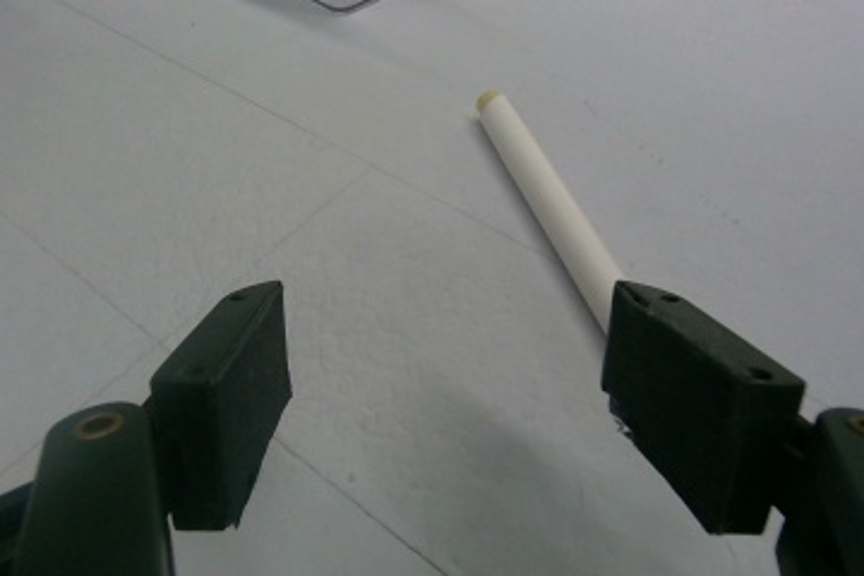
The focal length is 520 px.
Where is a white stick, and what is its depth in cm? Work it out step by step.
Location: (594, 270)
Edge pixels: (536, 217), (569, 198)
Size in the image = √((569 − 536)² + (217 − 198)²) = 38 px
True size ≈ 1.2 cm
Depth = focal length × true size ÷ size in the image = 520 × 1.2 ÷ 38 = 16.4 cm
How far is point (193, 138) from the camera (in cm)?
19.0
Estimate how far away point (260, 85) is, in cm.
21.2
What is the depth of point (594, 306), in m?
0.15
